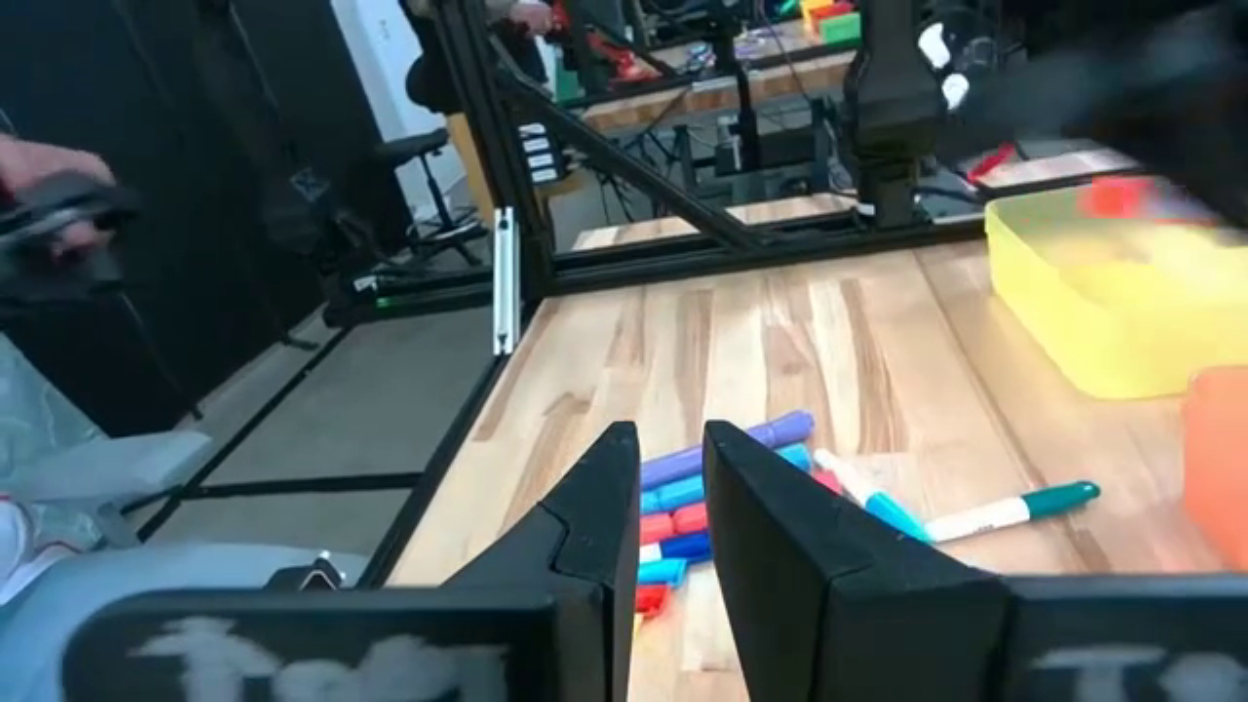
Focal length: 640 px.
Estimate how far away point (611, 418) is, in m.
0.48
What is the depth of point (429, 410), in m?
2.30
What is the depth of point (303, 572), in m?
0.33
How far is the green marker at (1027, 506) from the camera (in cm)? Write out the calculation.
True size ≈ 8.8 cm
Edges: (926, 531), (1098, 490)
Apparent size = √((1098 - 926)² + (531 - 490)²) = 177 px
Distance = focal length · true size / apparent size = 640 · 8.8 / 177 = 31.8 cm
